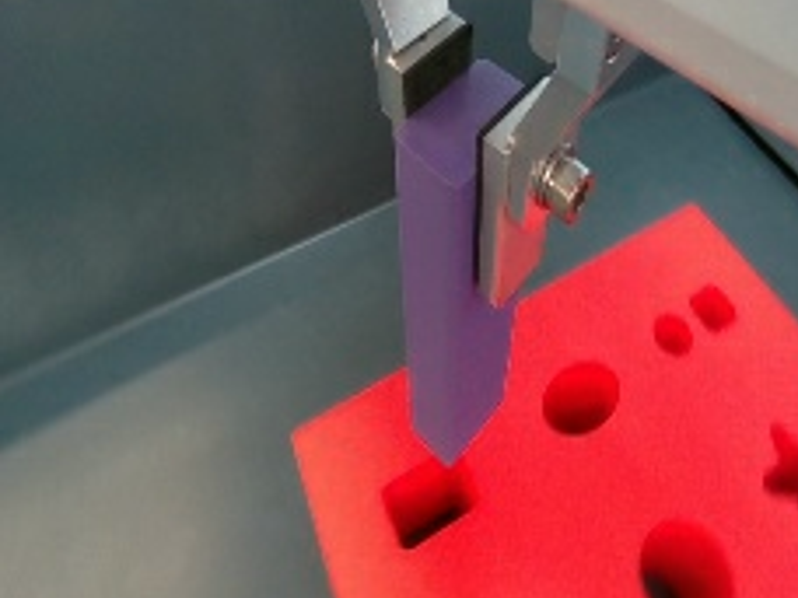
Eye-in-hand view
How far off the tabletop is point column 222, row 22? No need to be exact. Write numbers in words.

Ten centimetres

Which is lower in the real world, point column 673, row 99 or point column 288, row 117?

Point column 673, row 99

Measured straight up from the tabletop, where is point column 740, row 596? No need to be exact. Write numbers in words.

Five centimetres

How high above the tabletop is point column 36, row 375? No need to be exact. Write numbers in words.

Zero centimetres

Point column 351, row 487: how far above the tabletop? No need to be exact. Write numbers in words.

Five centimetres

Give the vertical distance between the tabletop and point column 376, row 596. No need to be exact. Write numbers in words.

Five centimetres

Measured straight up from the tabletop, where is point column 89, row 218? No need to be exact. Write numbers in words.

Five centimetres

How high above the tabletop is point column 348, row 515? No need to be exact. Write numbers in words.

Five centimetres

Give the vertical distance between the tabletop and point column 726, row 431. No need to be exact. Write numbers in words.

Five centimetres

